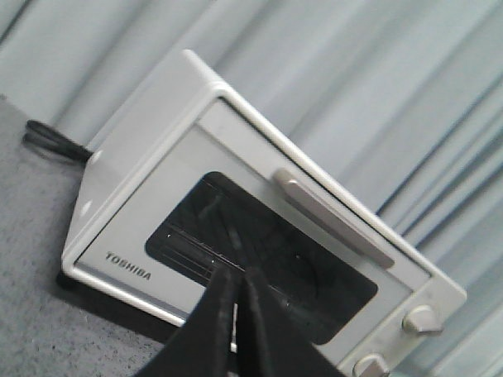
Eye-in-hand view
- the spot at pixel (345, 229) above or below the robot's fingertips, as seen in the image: above
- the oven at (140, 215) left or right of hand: left
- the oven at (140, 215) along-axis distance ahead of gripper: 18.3 centimeters
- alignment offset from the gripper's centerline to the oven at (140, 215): left: 7.1 centimeters, down: 5.9 centimeters
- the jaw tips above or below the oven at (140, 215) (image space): below
